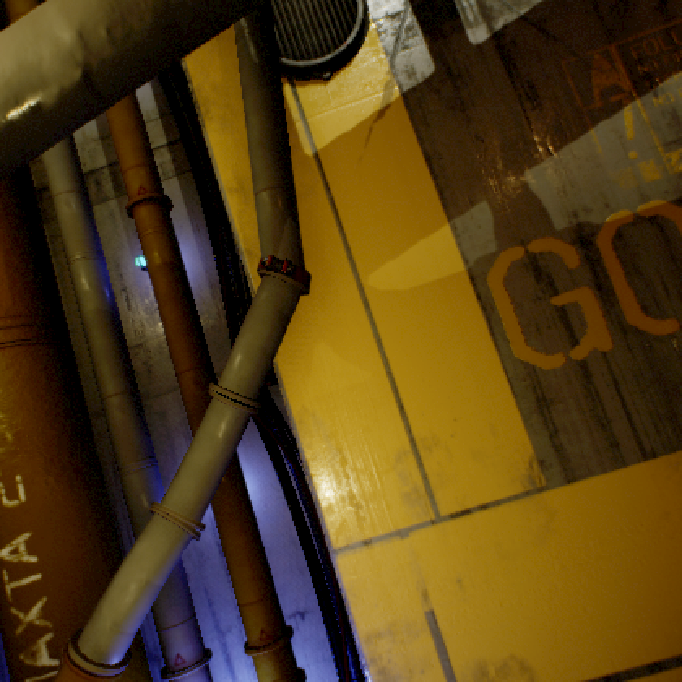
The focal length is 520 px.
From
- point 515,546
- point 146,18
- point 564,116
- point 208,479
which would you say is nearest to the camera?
point 146,18

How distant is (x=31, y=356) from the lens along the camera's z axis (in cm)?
328

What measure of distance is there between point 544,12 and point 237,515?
3.80 m

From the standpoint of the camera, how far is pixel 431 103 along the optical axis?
3.47m

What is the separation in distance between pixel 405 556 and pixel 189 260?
2.57 meters

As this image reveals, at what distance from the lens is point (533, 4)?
11.5ft

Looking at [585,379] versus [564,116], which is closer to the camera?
[585,379]

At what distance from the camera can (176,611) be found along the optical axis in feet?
10.3

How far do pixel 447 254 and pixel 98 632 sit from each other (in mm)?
2850

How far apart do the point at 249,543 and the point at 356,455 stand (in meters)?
0.87

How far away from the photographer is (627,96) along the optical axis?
337 centimetres

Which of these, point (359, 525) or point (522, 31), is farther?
point (522, 31)

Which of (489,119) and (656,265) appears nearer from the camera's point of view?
(656,265)

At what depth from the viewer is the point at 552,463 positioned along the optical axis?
3.07 meters

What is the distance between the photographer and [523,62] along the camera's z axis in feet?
11.3

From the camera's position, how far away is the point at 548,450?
3083 mm

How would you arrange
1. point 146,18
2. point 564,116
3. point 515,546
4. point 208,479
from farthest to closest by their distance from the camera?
point 564,116 → point 515,546 → point 208,479 → point 146,18

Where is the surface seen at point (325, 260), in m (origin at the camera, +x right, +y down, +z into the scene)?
(-0.11, -0.51, 3.36)

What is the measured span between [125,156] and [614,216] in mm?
3251

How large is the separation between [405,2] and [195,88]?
1541mm

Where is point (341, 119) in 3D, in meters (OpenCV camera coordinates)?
(0.00, -1.47, 3.50)

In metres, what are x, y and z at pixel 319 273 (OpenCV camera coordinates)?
(-0.15, -0.43, 3.35)

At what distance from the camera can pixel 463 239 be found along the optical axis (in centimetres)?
331
